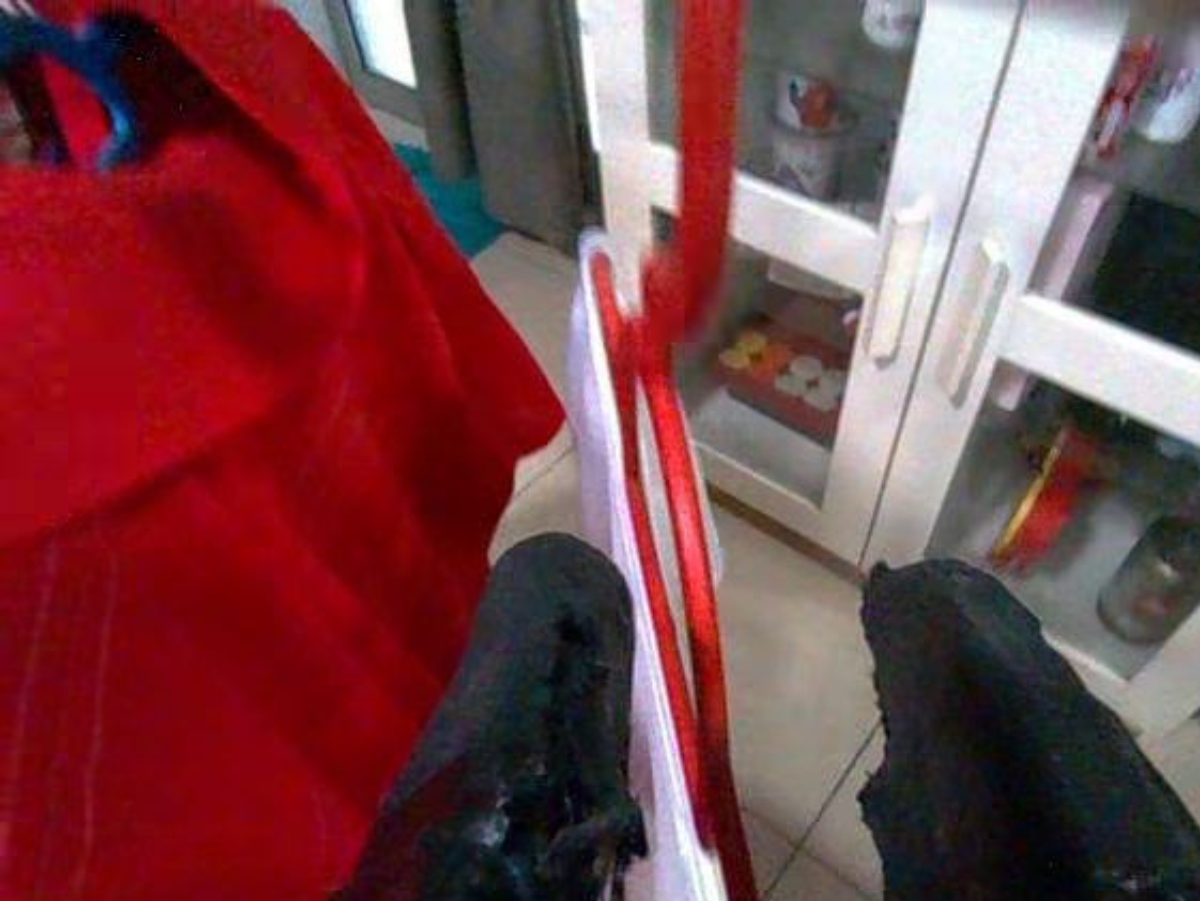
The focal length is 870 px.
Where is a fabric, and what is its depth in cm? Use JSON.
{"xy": [520, 840], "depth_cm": 6.2}
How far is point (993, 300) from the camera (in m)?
0.66
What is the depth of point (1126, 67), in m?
0.52
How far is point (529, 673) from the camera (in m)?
0.07
